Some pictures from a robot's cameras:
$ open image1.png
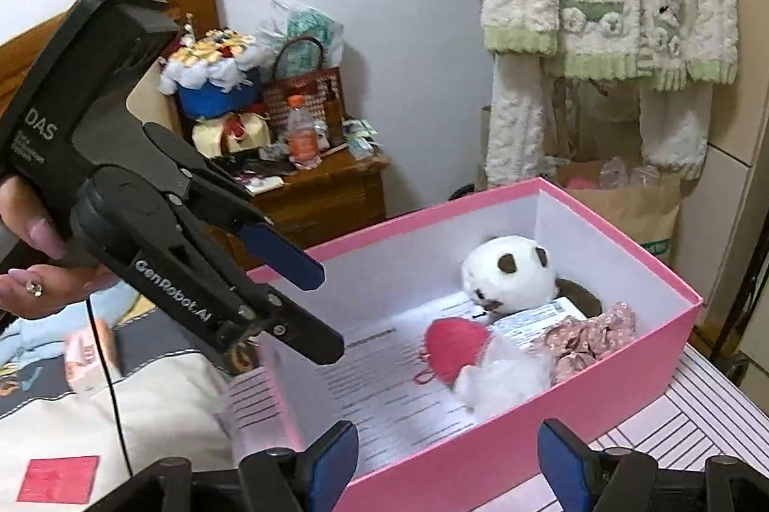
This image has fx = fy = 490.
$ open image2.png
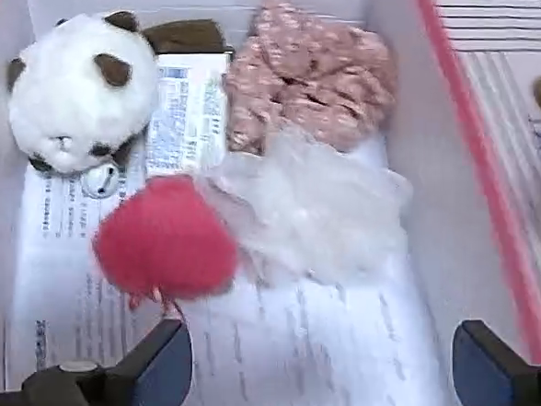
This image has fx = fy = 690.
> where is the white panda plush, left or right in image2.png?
Left.
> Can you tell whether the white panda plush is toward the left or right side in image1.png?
Right.
